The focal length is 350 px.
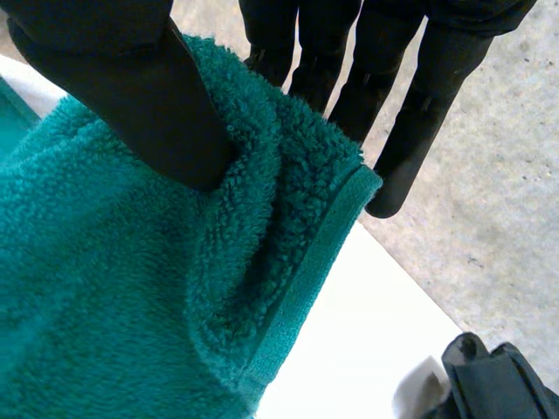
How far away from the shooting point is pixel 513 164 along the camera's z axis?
1.869 ft

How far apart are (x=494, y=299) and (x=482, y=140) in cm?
28.3

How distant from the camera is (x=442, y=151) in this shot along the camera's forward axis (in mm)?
620

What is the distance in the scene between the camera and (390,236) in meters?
0.69

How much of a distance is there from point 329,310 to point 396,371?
106 millimetres

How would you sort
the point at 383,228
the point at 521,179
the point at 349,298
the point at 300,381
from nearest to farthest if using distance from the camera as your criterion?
the point at 300,381
the point at 349,298
the point at 521,179
the point at 383,228

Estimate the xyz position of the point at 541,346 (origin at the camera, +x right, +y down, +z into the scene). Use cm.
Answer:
(45.4, 23.9, 58.4)

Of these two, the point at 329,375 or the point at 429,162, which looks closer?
the point at 329,375

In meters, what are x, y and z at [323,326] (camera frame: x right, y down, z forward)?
(0.053, 0.133, 0.383)

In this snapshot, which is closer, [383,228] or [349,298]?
[349,298]

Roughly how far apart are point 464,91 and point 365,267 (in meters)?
0.35

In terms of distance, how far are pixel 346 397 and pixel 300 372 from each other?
0.06 meters

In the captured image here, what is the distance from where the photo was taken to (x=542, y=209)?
0.56 metres

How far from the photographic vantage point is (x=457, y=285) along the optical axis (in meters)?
0.64

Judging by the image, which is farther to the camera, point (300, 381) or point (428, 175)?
point (428, 175)

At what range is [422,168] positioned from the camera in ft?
2.11

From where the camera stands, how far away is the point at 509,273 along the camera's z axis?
1.945 feet

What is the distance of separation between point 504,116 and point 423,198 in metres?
0.19

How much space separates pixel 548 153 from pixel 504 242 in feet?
0.52

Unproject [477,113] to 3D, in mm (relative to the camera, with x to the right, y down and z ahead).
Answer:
(344, -159, 585)

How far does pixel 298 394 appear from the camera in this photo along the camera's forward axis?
0.965ft

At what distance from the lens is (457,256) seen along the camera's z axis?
631 mm

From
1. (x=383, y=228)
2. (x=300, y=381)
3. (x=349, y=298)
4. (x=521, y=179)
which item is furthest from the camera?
(x=383, y=228)
